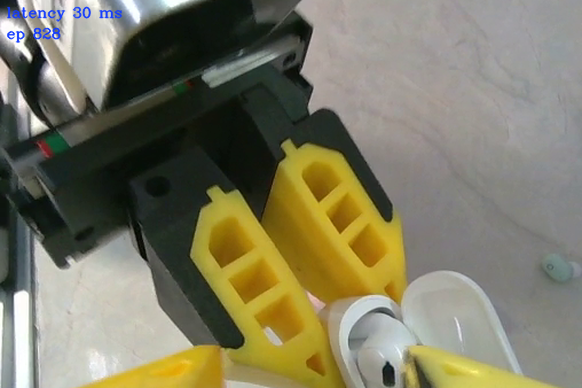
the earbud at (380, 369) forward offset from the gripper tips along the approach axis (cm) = 1.1
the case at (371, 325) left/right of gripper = right
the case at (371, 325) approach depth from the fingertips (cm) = 2.2
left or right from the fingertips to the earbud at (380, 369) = right
